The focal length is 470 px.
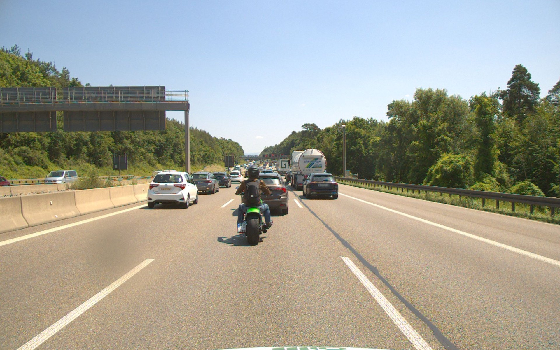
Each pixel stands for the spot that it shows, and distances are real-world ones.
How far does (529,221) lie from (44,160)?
66.9 m

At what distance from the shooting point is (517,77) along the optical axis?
248ft

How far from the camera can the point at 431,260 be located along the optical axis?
8546mm

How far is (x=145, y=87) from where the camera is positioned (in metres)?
44.9

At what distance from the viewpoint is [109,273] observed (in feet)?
23.7

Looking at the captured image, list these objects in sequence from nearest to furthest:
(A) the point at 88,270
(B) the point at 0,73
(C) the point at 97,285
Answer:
(C) the point at 97,285 < (A) the point at 88,270 < (B) the point at 0,73

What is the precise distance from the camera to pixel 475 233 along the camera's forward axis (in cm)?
1237

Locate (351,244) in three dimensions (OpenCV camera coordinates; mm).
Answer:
(1465, 1498, 10278)

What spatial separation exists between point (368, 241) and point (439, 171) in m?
39.5

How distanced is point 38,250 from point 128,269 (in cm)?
280

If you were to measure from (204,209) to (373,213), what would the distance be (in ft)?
22.4

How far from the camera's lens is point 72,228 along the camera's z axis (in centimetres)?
1286

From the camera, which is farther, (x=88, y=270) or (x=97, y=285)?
(x=88, y=270)

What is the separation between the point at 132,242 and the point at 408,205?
610 inches

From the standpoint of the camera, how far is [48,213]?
13962 millimetres

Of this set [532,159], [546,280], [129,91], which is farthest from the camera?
[532,159]

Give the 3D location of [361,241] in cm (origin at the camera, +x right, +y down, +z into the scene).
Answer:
(176, 152, 1079)

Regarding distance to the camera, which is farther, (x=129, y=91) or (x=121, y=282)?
(x=129, y=91)

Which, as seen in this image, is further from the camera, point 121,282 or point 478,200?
point 478,200

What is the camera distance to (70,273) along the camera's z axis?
23.5 feet

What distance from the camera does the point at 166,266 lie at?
785 centimetres

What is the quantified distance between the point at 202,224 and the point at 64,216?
4.49 meters

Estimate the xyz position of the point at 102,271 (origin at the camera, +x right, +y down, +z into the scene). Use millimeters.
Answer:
(-2854, 1492, 7386)
